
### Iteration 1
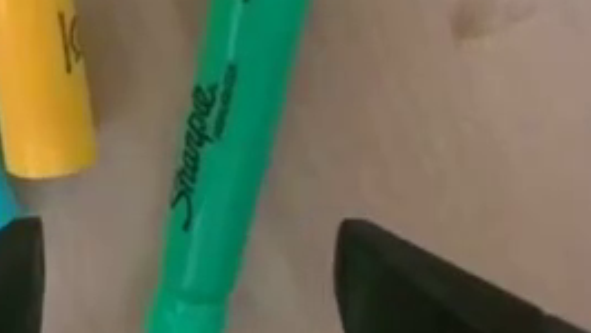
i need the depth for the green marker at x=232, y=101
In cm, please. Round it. 13
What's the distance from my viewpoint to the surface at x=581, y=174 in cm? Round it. 17
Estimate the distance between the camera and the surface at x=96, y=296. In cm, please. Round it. 16
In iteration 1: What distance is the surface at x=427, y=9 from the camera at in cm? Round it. 15

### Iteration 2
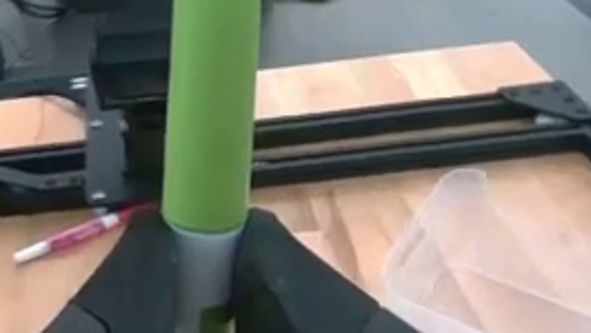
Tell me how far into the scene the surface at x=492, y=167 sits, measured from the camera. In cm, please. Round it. 67
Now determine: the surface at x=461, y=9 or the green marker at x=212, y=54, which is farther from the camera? surface at x=461, y=9

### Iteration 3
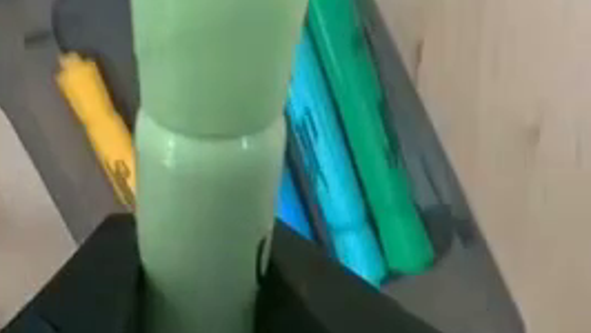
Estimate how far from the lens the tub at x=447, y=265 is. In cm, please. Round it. 32
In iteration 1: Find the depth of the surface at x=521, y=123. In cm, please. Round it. 16
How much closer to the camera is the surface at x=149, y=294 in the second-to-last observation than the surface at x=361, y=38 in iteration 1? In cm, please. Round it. 7
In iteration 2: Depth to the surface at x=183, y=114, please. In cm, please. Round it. 9
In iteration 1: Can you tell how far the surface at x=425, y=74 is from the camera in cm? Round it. 15
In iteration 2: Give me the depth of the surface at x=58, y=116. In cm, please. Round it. 72
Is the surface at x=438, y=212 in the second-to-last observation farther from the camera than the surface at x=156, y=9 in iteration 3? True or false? True
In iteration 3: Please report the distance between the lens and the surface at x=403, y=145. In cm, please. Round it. 31
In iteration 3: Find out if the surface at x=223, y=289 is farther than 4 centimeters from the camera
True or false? True
